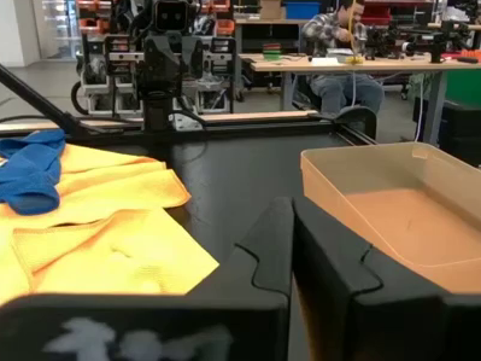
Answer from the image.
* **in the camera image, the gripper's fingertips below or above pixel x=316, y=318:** above
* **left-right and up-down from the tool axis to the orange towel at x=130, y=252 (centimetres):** 13 to the left / 17 down
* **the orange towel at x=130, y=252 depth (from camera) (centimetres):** 37
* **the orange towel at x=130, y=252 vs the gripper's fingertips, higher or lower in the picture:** lower
